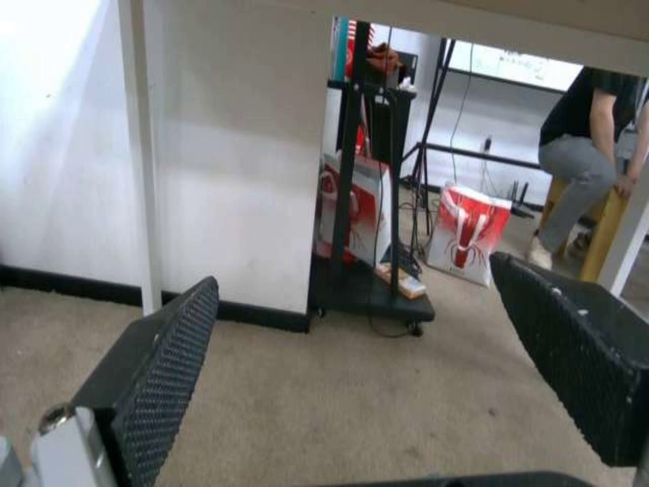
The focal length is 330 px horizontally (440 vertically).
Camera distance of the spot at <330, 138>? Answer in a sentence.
The z-distance from the camera to the spot at <330, 138> is 133.3 cm.
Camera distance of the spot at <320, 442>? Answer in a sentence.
The z-distance from the camera to the spot at <320, 442> is 70.8 cm.
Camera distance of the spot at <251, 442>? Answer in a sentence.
The z-distance from the camera to the spot at <251, 442> is 68.3 cm.
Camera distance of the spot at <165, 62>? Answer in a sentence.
The z-distance from the camera to the spot at <165, 62> is 80.4 cm.
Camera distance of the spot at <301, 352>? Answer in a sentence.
The z-distance from the camera to the spot at <301, 352> is 93.7 cm.
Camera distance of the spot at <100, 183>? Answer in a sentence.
The z-distance from the camera to the spot at <100, 183> is 88.8 cm.
